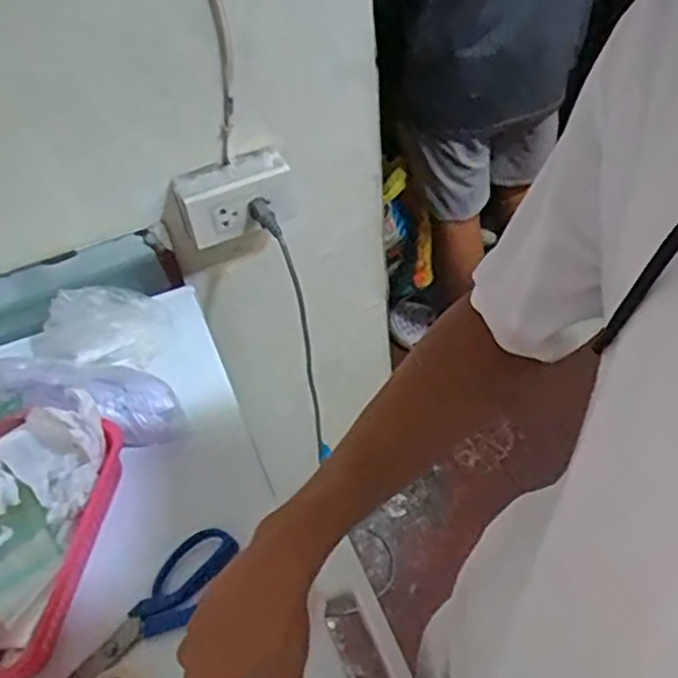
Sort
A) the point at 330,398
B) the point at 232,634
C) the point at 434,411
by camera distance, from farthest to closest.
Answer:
the point at 330,398
the point at 434,411
the point at 232,634

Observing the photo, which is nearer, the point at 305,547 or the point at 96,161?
the point at 305,547

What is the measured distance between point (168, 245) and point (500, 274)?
1.612 feet

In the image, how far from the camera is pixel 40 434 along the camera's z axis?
0.603m

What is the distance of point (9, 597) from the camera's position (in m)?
0.544

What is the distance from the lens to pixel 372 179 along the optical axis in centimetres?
88.0

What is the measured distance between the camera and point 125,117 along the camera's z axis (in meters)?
0.789

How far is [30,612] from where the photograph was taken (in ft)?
1.771

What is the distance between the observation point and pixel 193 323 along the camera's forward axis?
2.541 ft

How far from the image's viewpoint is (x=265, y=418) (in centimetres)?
108.0

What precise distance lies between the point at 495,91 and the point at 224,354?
663mm

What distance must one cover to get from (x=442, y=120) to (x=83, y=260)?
0.661 m

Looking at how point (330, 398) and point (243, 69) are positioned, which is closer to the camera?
point (243, 69)

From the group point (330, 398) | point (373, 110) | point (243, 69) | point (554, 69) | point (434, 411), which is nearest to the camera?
point (434, 411)

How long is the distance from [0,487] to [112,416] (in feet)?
0.356

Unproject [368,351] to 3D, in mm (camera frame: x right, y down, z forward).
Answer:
(48, 20, 1103)

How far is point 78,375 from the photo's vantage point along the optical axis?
0.652m

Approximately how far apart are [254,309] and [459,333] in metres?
0.507

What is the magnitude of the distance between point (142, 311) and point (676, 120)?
0.590m

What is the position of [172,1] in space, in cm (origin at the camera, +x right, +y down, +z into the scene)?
(-16.2, -32.8, 68.2)

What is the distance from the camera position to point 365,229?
0.933 m

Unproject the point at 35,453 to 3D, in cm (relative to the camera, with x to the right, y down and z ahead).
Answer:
(-26.4, 10.0, 60.3)
